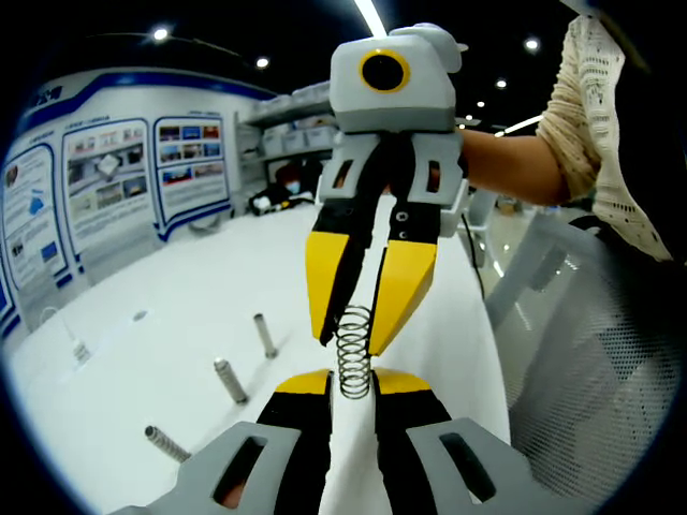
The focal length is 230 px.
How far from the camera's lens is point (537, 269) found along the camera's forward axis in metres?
0.226

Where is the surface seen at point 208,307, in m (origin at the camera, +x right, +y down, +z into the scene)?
(-0.245, 0.079, 0.346)

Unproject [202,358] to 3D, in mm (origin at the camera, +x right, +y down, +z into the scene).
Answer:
(-185, 123, 231)

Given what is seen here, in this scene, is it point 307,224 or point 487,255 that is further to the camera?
point 487,255

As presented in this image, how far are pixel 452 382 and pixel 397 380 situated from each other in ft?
0.483

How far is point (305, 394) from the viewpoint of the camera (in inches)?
3.19

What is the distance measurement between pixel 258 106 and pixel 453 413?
3.207m

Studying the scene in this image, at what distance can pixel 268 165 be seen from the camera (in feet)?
9.696

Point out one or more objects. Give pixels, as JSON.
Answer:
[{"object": "small steel spring", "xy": [353, 359]}]

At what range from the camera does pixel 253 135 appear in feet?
8.622

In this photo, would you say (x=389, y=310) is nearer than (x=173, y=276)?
Yes

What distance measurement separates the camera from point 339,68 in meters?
0.092

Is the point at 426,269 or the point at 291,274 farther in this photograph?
the point at 291,274

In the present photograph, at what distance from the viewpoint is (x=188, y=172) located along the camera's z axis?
178.3 centimetres

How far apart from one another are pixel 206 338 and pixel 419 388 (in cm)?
30.4

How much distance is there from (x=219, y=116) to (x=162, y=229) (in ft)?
4.885

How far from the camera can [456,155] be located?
10.5 cm

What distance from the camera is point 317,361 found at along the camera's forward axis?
236 millimetres
